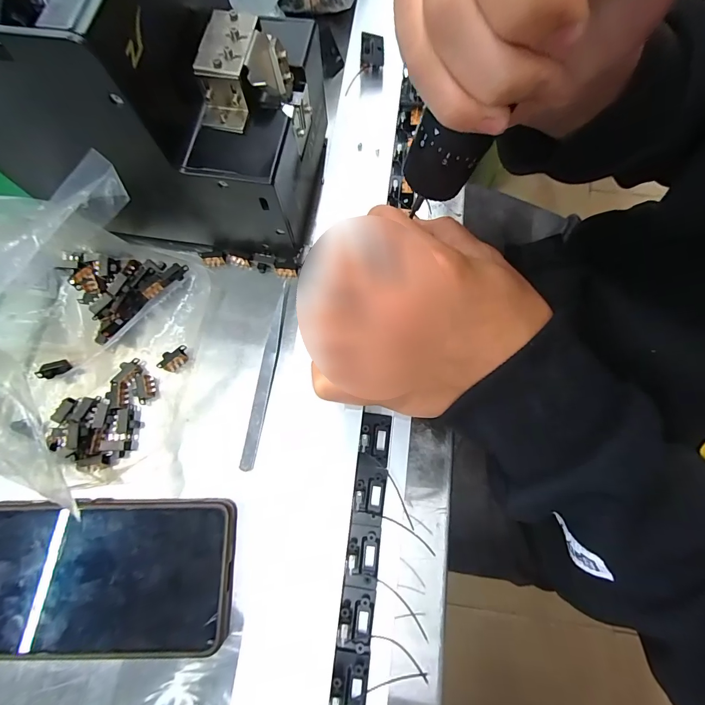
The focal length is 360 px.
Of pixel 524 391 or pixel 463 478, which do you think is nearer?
pixel 524 391

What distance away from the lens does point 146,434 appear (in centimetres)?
24.3

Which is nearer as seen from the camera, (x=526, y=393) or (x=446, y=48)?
(x=446, y=48)

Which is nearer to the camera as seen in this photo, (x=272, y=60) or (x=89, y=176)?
(x=89, y=176)

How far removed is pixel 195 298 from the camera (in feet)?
0.851

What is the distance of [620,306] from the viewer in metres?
0.278

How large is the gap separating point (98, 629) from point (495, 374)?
25.3 cm

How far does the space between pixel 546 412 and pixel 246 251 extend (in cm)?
22.3

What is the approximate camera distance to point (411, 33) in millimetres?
132

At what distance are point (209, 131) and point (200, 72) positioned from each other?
0.027 meters

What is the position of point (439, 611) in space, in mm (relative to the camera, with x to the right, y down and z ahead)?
(49, 148, 204)

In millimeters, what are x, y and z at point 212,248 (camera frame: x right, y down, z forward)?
(-105, -78, 270)

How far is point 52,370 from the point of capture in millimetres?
245

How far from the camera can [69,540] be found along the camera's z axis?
0.691ft

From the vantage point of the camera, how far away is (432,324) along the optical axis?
6.62 inches

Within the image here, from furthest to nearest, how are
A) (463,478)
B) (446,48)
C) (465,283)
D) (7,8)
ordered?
1. (463,478)
2. (7,8)
3. (465,283)
4. (446,48)

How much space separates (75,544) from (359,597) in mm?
168

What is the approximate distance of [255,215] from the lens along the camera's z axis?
26.2 cm

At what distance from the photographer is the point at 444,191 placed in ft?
0.598

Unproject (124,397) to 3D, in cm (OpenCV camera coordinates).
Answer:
(-15.4, 3.1, 24.2)

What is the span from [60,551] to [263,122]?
276mm

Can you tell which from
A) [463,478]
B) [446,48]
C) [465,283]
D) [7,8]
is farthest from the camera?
[463,478]
